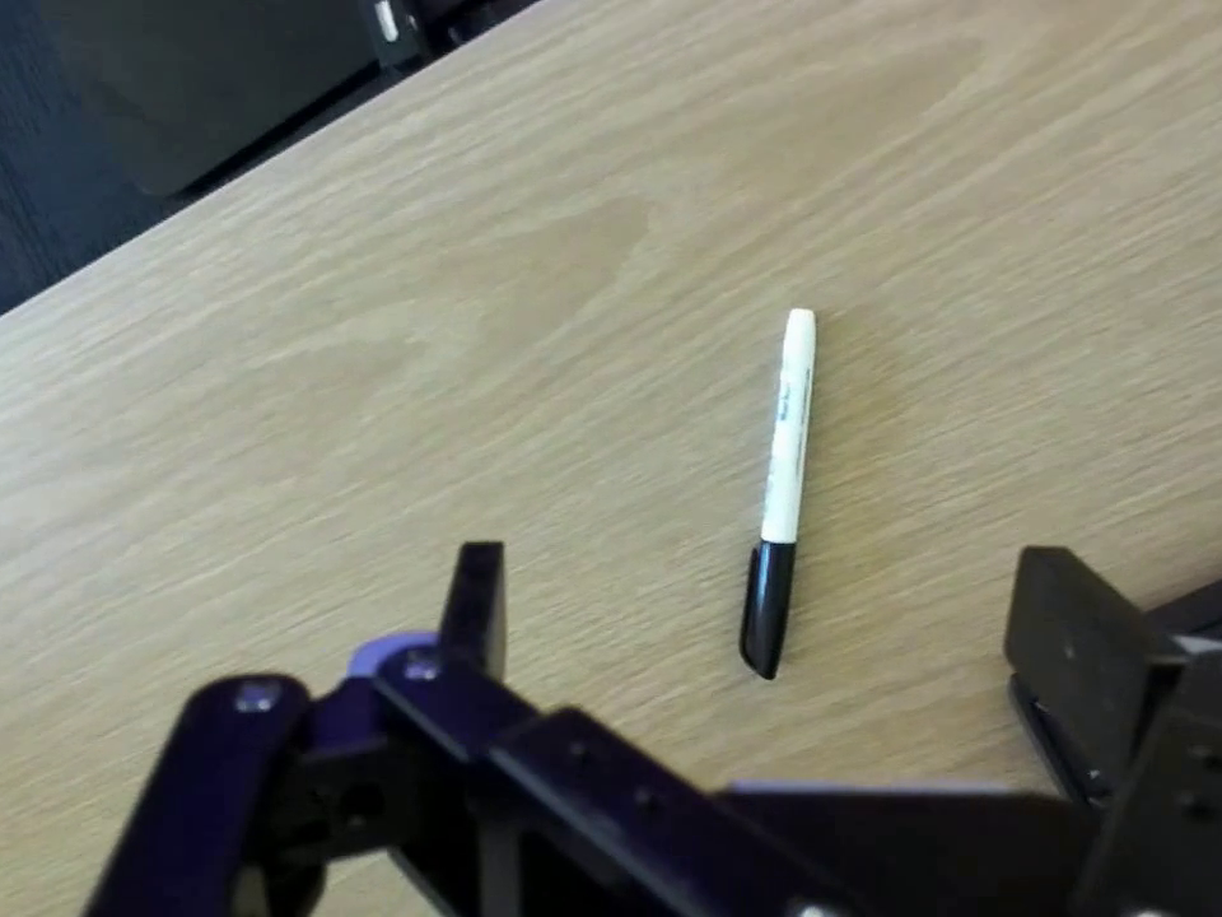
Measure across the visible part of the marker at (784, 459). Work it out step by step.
Physical size: about 14.0 cm
Opposite edges: (758, 673), (803, 310)
Apparent size = sqrt((803 - 758)^2 + (673 - 310)^2) = 366 px
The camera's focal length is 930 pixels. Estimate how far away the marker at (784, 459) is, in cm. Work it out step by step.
Depth = focal length * physical size / apparent size = 930 * 14.0 / 366 = 35.6 cm
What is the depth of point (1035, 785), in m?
0.363
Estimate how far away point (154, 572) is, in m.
0.409
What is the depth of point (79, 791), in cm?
42.7
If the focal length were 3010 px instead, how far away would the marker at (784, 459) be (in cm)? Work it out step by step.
Depth = focal length * physical size / apparent size = 3010 * 14.0 / 366 = 115.1 cm
